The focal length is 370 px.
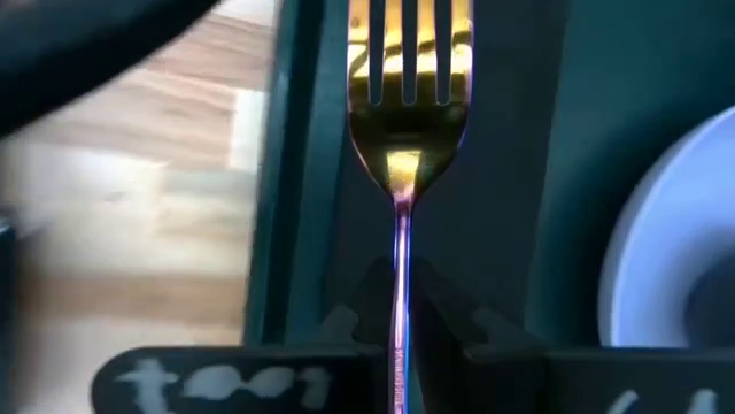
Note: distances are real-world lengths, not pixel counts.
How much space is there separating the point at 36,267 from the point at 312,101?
0.552ft

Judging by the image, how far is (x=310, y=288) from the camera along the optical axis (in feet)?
0.709

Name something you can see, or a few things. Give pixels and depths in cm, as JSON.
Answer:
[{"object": "fork", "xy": [407, 127], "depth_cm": 10.6}, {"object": "napkin", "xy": [507, 173], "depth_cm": 23.0}]

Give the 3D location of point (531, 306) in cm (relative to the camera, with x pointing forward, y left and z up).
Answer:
(24.5, -10.6, -6.3)

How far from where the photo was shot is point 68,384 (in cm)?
19.8

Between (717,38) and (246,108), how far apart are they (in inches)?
12.38

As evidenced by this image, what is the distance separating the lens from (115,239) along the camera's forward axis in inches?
7.98

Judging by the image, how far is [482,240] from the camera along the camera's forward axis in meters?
0.232

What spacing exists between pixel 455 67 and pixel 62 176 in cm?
20.4

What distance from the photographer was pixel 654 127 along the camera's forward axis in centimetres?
24.9

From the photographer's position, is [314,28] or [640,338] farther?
[640,338]

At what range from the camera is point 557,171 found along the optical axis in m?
0.239

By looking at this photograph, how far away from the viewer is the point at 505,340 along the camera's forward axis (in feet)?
0.200

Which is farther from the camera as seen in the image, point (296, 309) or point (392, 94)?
point (296, 309)

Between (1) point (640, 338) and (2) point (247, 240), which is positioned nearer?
(2) point (247, 240)

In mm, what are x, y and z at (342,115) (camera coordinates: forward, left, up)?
(210, 16, 54)

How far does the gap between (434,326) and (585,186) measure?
0.217 metres

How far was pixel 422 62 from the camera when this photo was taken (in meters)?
0.106
